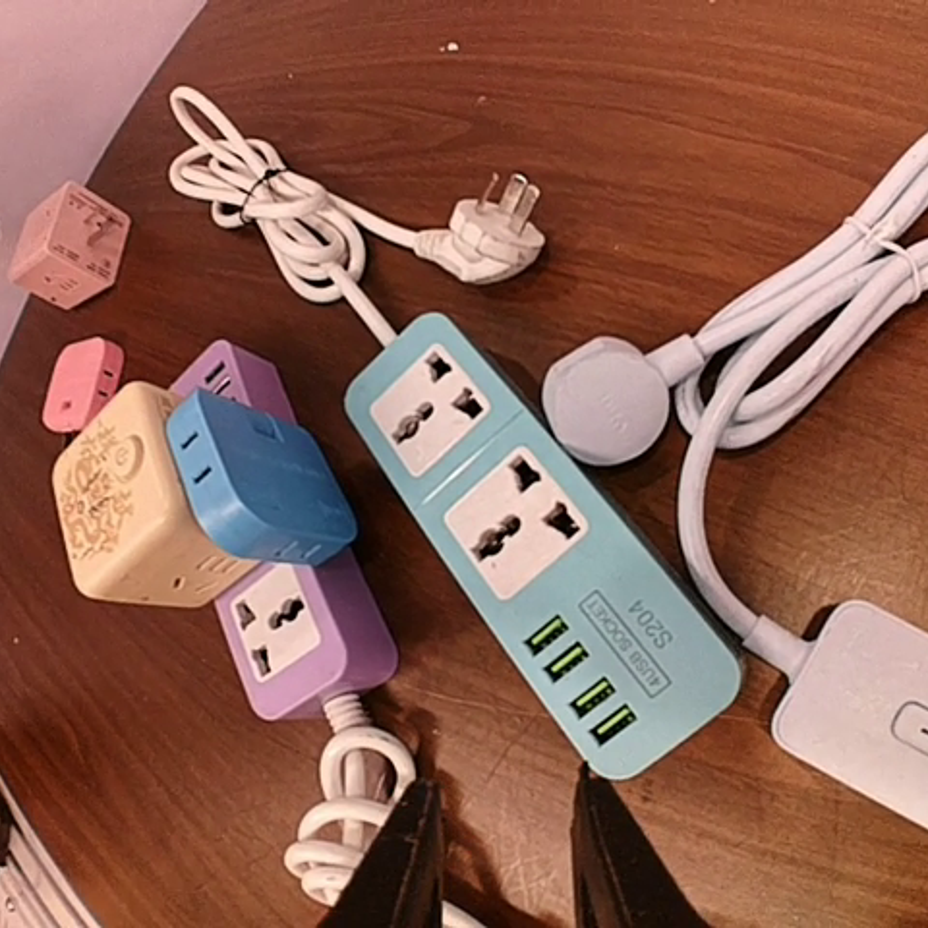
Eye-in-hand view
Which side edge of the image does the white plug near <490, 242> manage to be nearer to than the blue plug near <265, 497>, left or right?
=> right
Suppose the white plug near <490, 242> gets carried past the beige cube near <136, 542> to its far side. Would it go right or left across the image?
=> left
